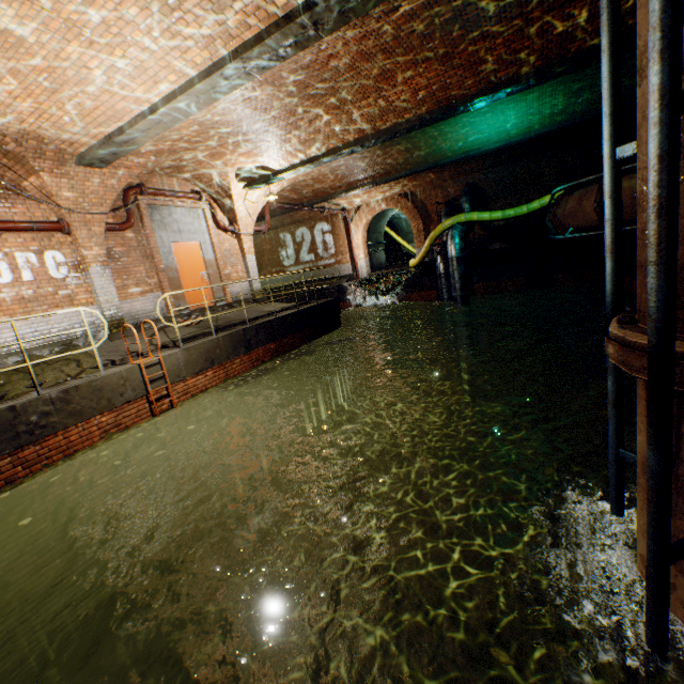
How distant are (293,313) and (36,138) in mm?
7214

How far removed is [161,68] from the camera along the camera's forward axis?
5.14 m

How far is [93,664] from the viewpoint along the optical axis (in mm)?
5812

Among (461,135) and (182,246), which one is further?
(461,135)

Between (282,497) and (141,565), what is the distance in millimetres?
3569

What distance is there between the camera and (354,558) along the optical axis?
7.76 m

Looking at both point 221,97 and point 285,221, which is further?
point 285,221

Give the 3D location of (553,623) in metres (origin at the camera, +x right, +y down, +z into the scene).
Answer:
(3.53, 4.71, 5.71)

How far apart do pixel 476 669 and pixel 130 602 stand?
20.7 feet

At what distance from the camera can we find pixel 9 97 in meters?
5.47

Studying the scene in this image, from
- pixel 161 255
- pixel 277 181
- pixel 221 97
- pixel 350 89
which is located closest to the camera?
pixel 221 97

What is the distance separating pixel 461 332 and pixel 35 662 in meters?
14.1

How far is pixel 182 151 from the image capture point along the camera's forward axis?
8.66 meters

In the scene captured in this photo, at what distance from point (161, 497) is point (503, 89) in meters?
11.7

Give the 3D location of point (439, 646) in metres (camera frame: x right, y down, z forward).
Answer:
(1.64, 5.10, 5.74)

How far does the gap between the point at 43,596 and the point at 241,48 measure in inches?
357

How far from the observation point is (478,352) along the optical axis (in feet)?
55.2

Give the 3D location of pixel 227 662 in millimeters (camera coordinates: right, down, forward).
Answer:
(-1997, 5564, 5945)

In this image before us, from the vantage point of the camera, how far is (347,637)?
622 cm

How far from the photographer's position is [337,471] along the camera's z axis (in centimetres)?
1076

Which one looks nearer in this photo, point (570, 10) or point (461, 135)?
point (570, 10)

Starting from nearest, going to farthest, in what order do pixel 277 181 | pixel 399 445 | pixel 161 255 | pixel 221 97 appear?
pixel 221 97
pixel 161 255
pixel 277 181
pixel 399 445

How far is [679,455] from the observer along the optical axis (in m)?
1.81
